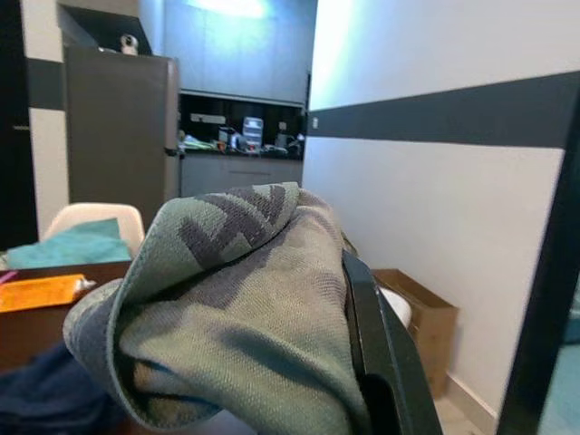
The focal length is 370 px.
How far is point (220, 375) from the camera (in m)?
0.06
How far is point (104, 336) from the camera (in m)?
0.07
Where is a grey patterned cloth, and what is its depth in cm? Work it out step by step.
Location: (222, 317)
Edge pixels: (189, 198), (221, 409)
Size in pixels = sqrt((221 - 189)**2 + (409 - 198)**2) = 213 px
Actual size ~ 4.2 cm
Depth = focal length * actual size / size in pixels = 370 * 4.2 / 213 = 7.3 cm
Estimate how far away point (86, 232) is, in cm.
103.2
